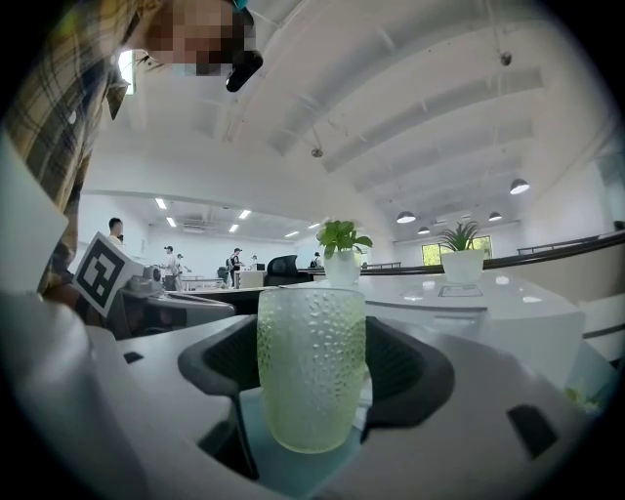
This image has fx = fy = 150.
Query: how far away is pixel (270, 318) from the camera in this shot
Measure in centimetres.
Result: 7cm
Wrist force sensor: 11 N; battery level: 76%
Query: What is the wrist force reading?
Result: The wrist force sensor reads 11 N.
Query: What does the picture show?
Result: A fisheye view of a textured, translucent cup near a gripper, with potted plants and people in a bright, white-walled room behind it.
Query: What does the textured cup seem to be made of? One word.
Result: Glass
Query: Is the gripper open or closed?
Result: The gripper is open, with its jaws on either side of the cup.
Query: How far apart are pixel (296, 178) and the cup at (311, 366) in real space, point to point? Measure in centimetres.
Result: 362cm
